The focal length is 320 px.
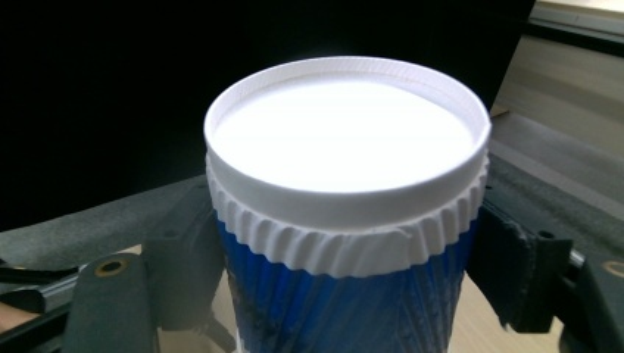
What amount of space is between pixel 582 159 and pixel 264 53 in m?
1.691

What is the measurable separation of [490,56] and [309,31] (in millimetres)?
729

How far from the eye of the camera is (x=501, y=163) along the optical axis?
5.618ft

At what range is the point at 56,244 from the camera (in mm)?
1455

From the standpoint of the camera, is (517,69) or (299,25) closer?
(299,25)

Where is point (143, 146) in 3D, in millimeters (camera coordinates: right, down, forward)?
(-586, -104, 1112)

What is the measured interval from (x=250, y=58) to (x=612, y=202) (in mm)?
1657

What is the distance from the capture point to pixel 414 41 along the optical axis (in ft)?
3.776

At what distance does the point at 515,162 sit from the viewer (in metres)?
1.693

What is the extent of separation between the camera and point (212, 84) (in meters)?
1.051

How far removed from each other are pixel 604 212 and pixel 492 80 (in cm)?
78.4

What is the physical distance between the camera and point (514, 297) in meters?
0.074

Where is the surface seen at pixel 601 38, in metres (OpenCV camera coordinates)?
(0.837, -0.397, 0.921)

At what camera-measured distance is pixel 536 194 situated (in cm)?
152.3

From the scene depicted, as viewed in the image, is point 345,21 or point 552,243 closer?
point 552,243

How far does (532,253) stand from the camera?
2.67 inches

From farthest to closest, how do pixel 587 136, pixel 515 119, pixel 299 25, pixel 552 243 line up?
pixel 515 119 > pixel 587 136 > pixel 299 25 > pixel 552 243

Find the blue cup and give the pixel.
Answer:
[346, 293]
